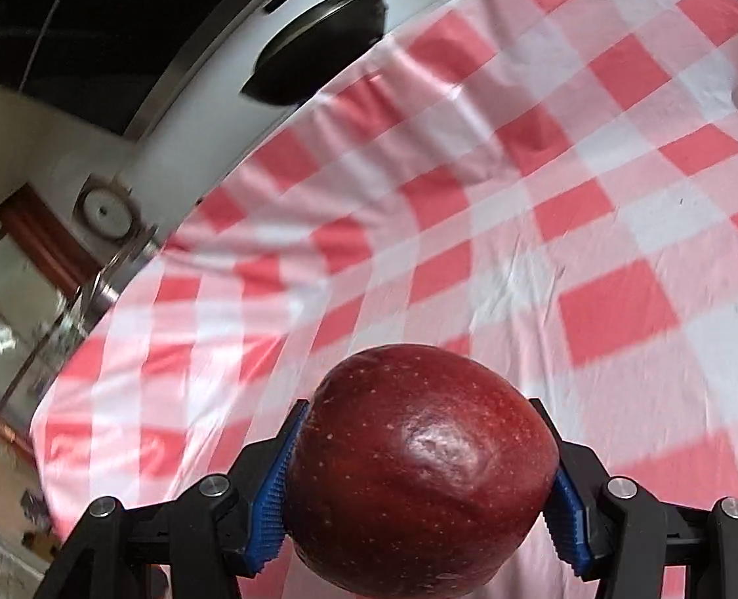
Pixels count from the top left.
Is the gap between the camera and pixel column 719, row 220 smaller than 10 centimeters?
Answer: No.
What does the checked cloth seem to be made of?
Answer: Thin plastic or vinyl
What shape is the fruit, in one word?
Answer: Round
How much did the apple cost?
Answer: I can't tell the apple's price from the photo.
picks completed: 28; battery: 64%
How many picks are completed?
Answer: 28 picks are completed.
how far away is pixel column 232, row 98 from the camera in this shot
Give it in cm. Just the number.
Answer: 93.3
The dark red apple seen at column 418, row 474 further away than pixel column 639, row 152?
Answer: No.
